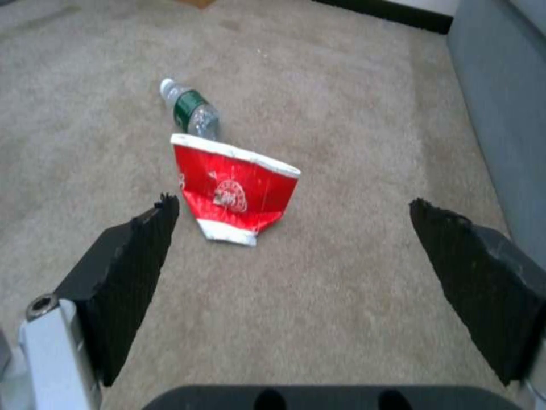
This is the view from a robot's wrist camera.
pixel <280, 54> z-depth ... 28.8 in
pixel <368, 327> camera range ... 12.3 in
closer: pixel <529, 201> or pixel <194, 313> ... Pixel <194, 313>
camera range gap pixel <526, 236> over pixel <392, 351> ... 3.4 in
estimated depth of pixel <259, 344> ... 11.4 in
